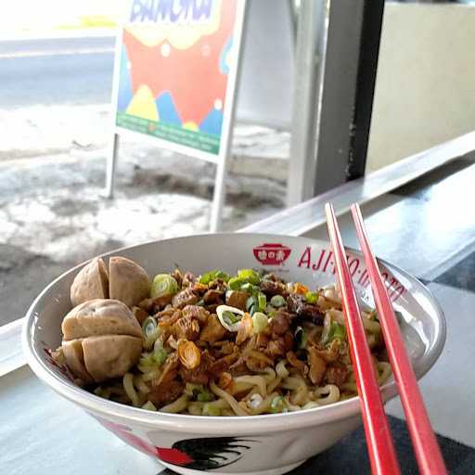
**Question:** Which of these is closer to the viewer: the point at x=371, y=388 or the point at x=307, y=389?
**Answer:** the point at x=371, y=388

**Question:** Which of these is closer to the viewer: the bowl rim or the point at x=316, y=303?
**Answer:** the bowl rim

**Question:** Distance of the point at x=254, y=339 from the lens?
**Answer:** roughly 21.7 inches

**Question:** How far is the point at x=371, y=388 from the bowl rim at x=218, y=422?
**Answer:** roughly 2.6 inches

